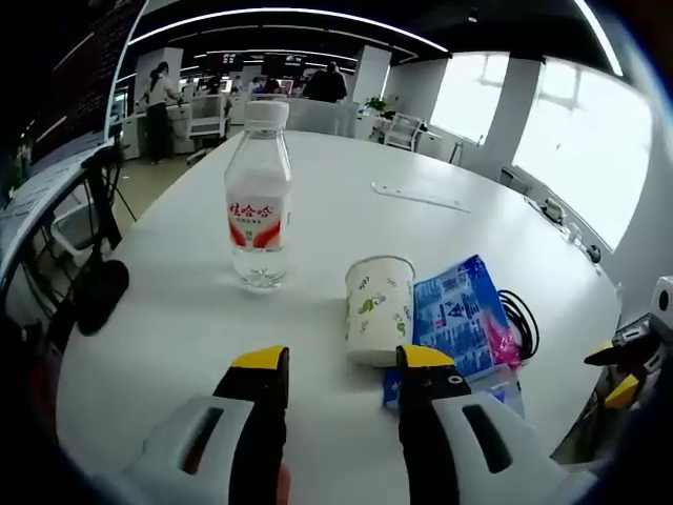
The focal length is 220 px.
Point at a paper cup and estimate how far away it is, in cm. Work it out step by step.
Pixel: (380, 281)
Endpoints: (347, 311), (412, 311)
Span in the image = 412 - 347 = 65 px
Actual span ~ 5.1 cm
Distance = focal length * actual span / span in the image = 220 * 5.1 / 65 = 17.3 cm
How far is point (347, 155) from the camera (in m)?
0.67
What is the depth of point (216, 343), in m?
0.16
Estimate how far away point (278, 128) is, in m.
0.13
